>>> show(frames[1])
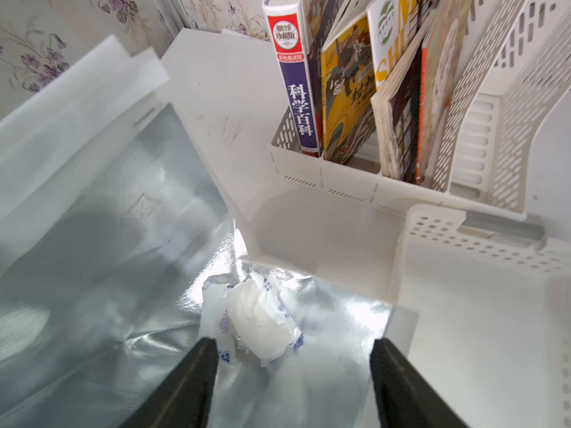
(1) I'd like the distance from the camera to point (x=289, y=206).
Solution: 41.1 cm.
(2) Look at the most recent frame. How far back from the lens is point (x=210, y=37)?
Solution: 61.6 cm.
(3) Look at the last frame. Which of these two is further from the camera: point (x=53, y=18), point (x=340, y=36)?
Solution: Point (x=53, y=18).
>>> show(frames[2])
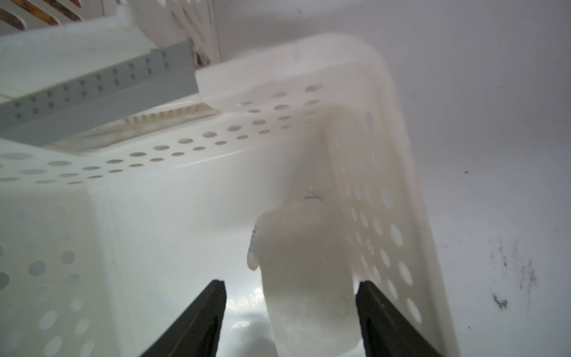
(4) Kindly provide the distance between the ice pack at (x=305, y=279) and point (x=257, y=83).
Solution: 8.7 cm.
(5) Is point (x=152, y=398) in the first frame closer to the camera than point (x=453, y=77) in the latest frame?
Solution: Yes.
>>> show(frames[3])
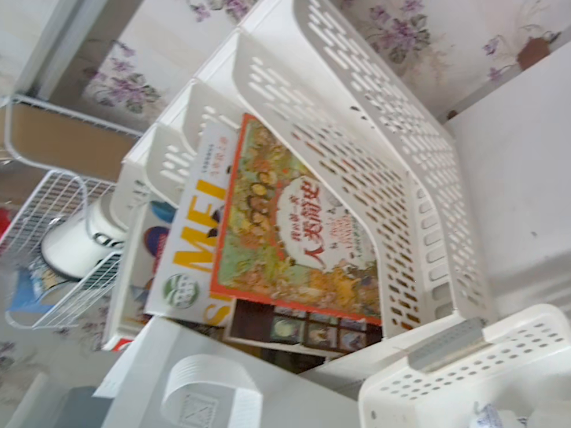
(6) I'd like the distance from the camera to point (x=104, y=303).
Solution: 95.8 cm.
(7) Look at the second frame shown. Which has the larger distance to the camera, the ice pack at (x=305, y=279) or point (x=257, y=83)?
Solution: The ice pack at (x=305, y=279).
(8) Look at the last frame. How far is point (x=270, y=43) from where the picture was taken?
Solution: 42.2 cm.
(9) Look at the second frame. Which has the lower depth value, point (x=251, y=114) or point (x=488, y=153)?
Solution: Point (x=251, y=114).
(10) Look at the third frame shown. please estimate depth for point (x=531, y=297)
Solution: 33.5 cm.
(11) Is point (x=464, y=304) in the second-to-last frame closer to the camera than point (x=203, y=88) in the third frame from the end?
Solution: Yes.
